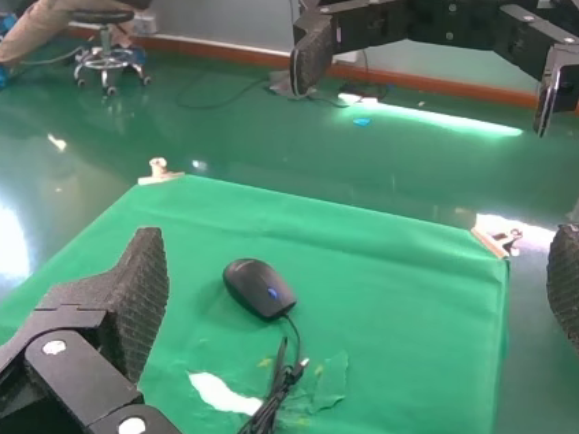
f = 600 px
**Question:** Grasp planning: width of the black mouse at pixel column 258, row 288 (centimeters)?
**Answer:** 5.7 centimeters

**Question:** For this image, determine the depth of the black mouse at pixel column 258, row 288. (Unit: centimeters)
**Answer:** 70.5 centimeters

